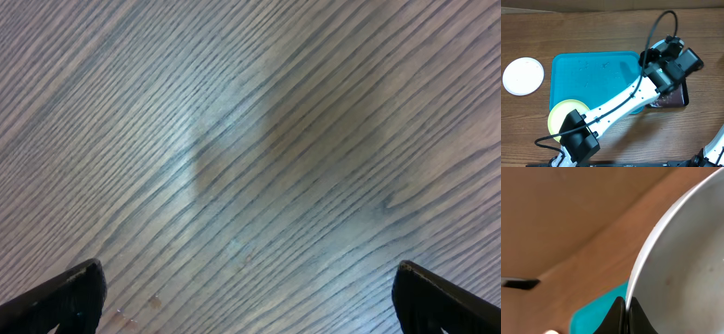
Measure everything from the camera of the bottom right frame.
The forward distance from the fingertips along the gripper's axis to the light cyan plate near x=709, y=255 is 3.6 centimeters.
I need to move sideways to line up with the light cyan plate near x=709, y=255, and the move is 6.7 centimeters right.
